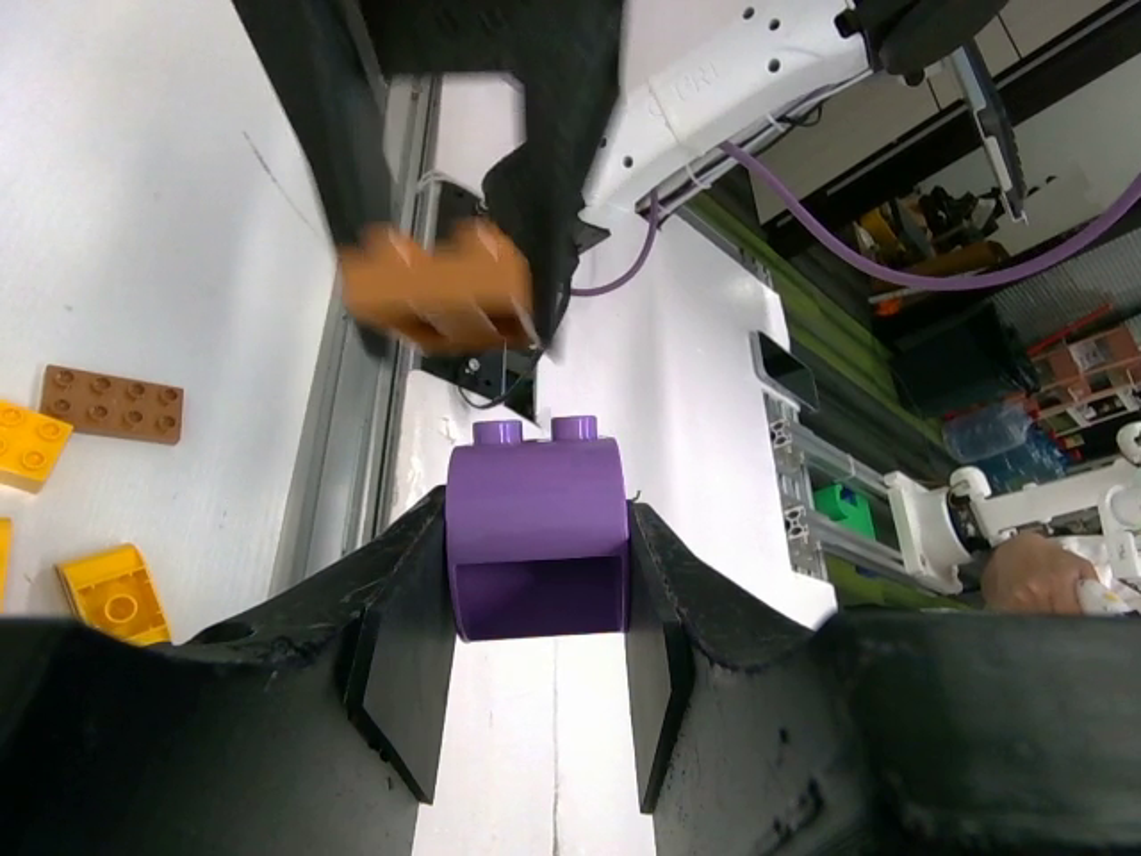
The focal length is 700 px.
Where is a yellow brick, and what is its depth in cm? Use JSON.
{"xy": [32, 437], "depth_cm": 32.3}
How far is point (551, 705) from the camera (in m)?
0.496
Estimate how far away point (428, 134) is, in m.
0.638
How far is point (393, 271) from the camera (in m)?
0.121
